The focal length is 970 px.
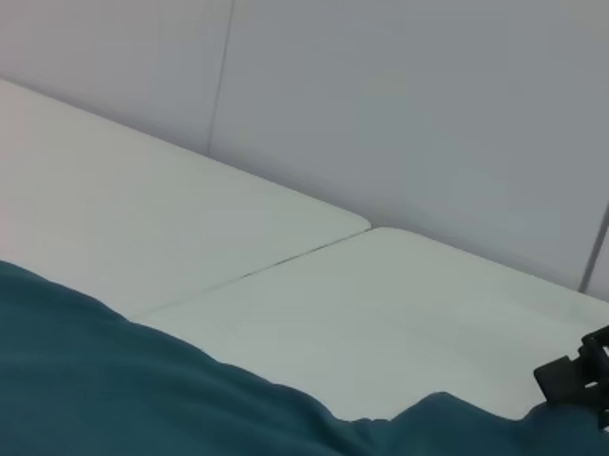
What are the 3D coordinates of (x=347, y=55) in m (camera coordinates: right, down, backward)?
(0.039, -0.157, -0.896)

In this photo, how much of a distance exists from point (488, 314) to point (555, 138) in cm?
18.3

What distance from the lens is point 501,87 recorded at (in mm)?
833

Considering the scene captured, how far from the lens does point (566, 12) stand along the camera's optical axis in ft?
2.616

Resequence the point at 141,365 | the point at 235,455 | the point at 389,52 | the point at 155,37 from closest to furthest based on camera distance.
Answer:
1. the point at 235,455
2. the point at 141,365
3. the point at 389,52
4. the point at 155,37

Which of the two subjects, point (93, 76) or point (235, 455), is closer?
point (235, 455)

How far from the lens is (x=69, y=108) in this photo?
41.33 inches

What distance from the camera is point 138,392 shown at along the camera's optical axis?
49.4 cm

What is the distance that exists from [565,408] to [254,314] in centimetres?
20.3

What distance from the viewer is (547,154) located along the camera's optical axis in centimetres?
82.4

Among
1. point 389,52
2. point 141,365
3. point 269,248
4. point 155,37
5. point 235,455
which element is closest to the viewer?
point 235,455

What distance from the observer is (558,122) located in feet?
2.674

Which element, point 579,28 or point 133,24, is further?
point 133,24

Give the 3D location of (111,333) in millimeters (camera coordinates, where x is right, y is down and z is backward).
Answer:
(-110, 60, -549)

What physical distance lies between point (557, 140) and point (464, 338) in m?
0.234

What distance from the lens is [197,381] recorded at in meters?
0.512

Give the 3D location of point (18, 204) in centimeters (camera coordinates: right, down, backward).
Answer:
(-21.4, -1.8, -73.2)

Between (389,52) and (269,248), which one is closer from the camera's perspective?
(269,248)

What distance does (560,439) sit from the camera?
51.7 cm

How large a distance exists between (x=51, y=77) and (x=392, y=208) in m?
0.419

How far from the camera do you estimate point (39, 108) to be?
1021mm

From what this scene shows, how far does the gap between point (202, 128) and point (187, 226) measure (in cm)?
24.3

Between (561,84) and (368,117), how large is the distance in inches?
6.93
